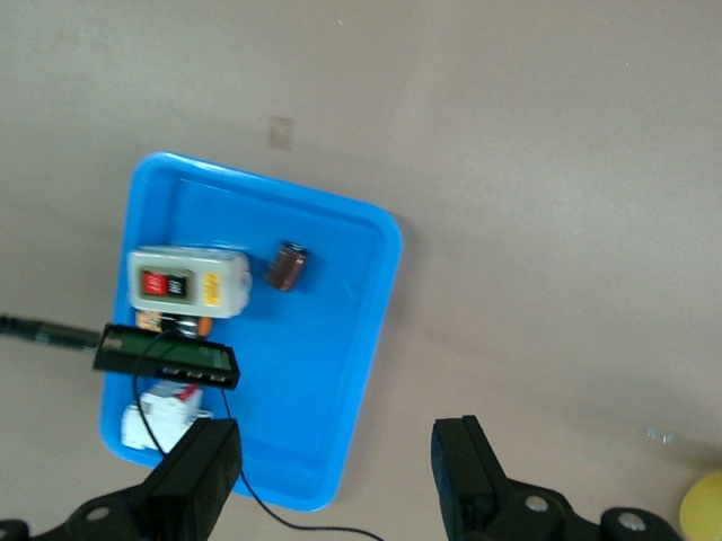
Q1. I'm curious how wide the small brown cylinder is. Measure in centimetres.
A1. 2.8 centimetres.

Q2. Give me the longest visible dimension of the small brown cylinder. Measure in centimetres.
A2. 4.7 centimetres.

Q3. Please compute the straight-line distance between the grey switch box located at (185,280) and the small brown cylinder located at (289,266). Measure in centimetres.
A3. 9.4 centimetres.

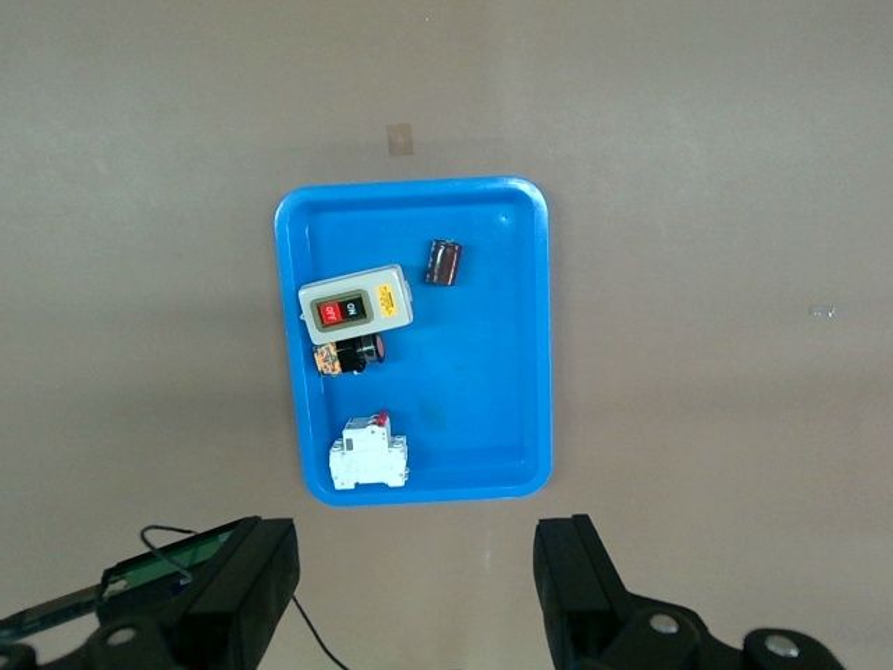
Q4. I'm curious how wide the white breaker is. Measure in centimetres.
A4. 7.9 centimetres.

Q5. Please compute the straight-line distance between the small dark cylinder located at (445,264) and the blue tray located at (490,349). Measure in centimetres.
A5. 10.5 centimetres.

